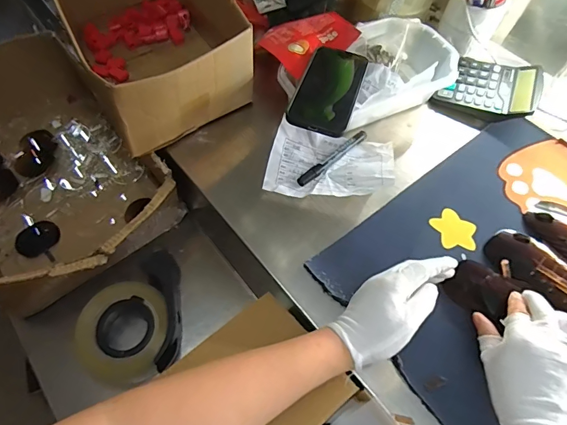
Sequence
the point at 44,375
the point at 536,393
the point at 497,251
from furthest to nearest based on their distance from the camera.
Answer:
the point at 44,375 → the point at 497,251 → the point at 536,393

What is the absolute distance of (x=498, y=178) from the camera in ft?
1.875

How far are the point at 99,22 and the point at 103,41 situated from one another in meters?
0.044

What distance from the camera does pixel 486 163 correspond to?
0.582 meters

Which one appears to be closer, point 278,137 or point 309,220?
point 278,137

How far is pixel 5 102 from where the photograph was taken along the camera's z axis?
2.484 feet

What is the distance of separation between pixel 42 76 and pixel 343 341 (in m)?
0.801

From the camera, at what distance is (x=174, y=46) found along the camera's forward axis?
663 millimetres

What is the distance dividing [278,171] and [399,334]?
10.01 inches

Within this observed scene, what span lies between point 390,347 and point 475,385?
11.4cm

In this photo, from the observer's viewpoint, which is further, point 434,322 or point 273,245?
point 273,245

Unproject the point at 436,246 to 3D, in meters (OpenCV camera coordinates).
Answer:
(0.189, 0.040, 0.511)

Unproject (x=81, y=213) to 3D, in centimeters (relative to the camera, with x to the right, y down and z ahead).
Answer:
(-33.2, 0.1, 62.9)

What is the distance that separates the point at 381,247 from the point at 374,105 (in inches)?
7.93

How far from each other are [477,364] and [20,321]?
1.885ft

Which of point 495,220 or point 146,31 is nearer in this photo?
point 495,220

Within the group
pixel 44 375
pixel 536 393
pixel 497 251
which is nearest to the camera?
pixel 536 393

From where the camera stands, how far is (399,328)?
388 millimetres

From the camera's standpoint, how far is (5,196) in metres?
0.640

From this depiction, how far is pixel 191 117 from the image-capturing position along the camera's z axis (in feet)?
1.759

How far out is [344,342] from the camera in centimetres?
38.7

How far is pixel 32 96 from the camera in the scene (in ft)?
2.623

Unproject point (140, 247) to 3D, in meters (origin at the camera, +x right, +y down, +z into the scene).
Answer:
(-0.230, 0.054, 0.624)
